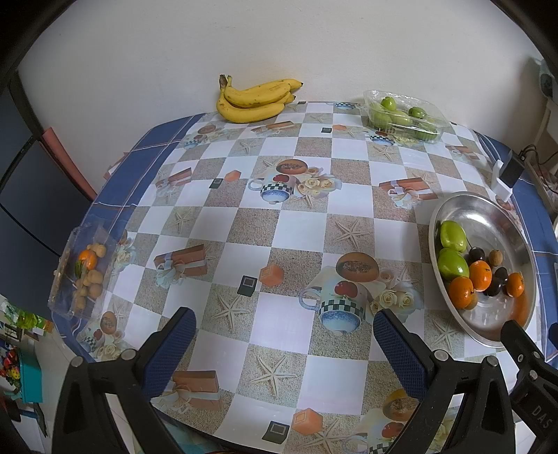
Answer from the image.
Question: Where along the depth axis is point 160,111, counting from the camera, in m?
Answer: Its depth is about 0.549m.

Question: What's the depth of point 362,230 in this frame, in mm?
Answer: 273mm, roughly.

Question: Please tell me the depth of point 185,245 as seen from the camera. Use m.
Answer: That's 0.304m.

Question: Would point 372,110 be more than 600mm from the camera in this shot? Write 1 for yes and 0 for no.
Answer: 0

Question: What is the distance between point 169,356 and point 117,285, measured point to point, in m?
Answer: Around 0.319m.

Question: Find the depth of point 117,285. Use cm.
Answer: Roughly 28.6cm.

